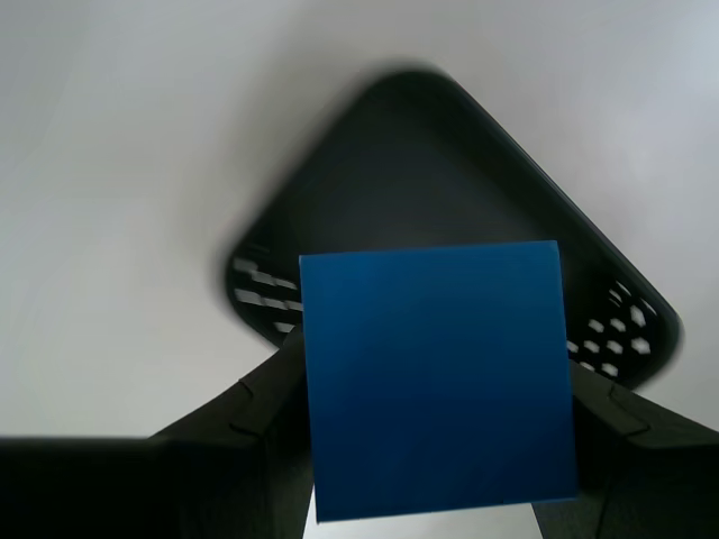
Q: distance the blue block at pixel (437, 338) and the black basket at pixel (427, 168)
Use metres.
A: ~0.179 metres
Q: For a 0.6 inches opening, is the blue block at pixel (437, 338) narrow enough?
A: no
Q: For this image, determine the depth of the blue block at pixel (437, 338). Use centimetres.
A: ~6.9 centimetres
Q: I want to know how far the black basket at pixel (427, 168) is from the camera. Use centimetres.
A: ~23.5 centimetres
